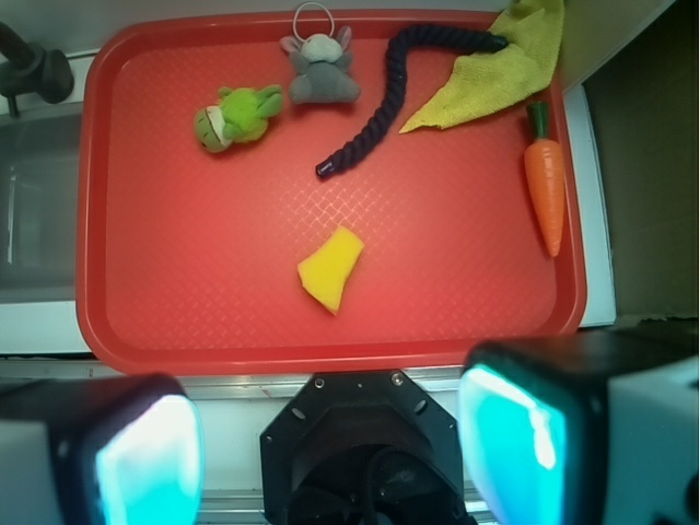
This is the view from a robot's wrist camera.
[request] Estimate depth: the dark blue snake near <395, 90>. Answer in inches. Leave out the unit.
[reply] 11.5
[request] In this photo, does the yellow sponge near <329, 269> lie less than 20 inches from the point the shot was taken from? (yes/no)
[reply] Yes
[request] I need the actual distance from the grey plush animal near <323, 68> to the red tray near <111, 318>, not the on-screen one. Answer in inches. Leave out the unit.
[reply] 10.3
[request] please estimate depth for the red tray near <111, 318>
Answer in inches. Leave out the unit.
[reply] 11.2
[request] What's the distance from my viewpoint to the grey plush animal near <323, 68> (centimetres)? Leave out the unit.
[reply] 27.5
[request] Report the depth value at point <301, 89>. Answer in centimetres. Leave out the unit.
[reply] 27.4
